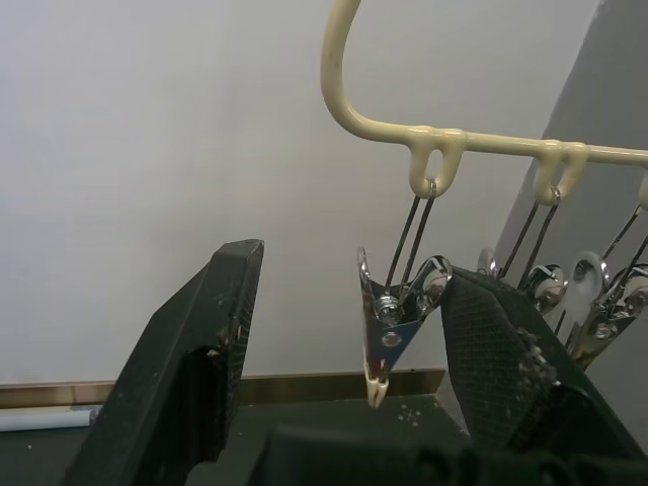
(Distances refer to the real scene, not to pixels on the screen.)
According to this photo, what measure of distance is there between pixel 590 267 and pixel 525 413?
0.314ft

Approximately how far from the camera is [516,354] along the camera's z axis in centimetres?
6.9

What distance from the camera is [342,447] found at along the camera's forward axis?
5.2 centimetres

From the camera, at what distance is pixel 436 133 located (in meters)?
0.121

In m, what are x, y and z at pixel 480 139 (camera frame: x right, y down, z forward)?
(0.053, -0.034, 0.130)

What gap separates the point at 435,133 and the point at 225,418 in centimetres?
9.8

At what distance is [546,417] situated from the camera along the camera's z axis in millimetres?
65

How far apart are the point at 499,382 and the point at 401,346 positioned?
0.050m

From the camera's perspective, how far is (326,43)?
0.105 meters

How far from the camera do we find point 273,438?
5.3cm

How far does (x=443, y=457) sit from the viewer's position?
0.052m

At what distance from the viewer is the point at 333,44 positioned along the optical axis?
0.105m

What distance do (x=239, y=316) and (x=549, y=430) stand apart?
5.6 centimetres

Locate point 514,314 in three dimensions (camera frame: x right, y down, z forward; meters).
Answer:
(0.036, 0.013, 0.074)

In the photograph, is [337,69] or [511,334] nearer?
[511,334]

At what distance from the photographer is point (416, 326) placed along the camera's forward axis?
0.117m

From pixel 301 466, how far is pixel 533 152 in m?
0.124

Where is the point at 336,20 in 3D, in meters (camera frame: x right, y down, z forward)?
(0.004, -0.059, 0.104)

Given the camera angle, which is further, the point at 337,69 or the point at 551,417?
the point at 337,69
